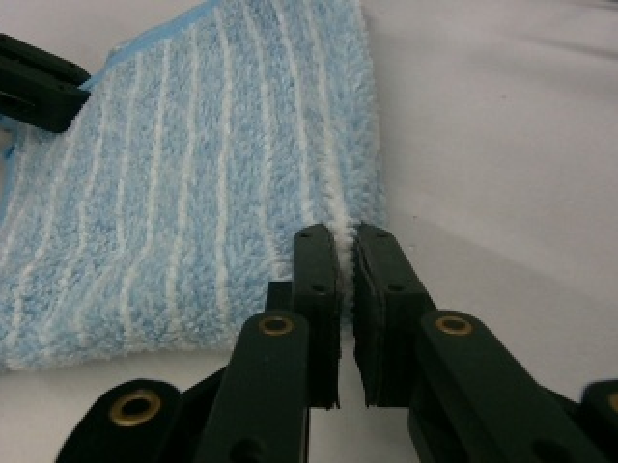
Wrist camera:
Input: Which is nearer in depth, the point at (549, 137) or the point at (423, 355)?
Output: The point at (423, 355).
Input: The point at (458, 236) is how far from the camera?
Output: 12.1 cm.
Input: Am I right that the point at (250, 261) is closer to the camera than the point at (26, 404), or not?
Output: Yes.
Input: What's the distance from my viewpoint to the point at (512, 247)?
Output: 11.5 cm.
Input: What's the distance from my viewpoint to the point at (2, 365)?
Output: 13.2 cm.
